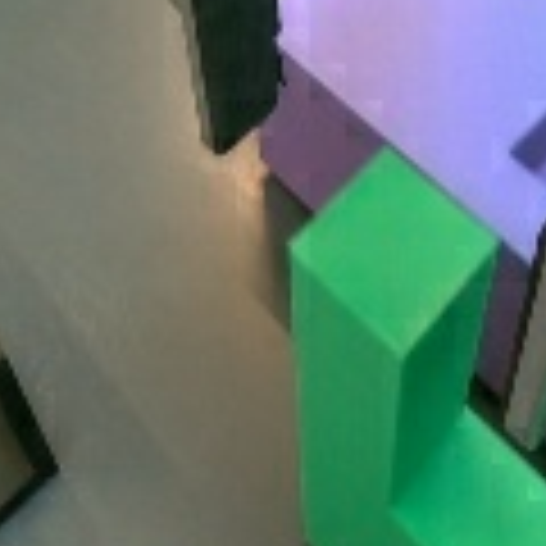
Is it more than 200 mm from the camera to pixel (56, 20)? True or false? True
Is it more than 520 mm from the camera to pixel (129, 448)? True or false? False
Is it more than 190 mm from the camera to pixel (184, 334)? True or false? True
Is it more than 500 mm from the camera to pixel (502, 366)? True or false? False
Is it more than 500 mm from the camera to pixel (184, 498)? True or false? False
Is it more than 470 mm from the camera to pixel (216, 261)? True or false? False
